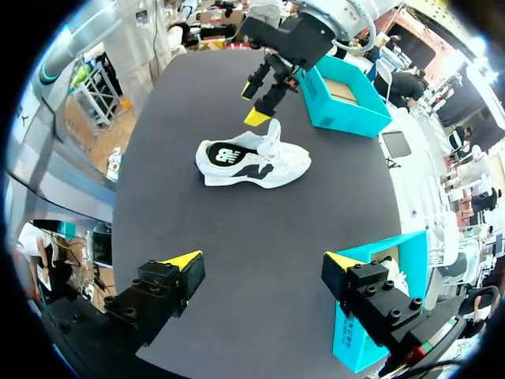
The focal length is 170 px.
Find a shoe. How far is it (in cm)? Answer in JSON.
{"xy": [267, 162], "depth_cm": 36.9}
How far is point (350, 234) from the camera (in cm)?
43.1
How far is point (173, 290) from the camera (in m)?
0.062
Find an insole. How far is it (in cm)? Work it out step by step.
Location: (223, 154)
Endpoints: (231, 144), (231, 165)
Span in pixels = 165 - 144 = 21 px
True span: about 4.8 cm
Distance from the camera = focal length * true span / span in pixels = 170 * 4.8 / 21 = 38.9 cm
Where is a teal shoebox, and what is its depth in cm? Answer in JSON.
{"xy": [364, 116], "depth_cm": 44.6}
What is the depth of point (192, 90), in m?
0.509
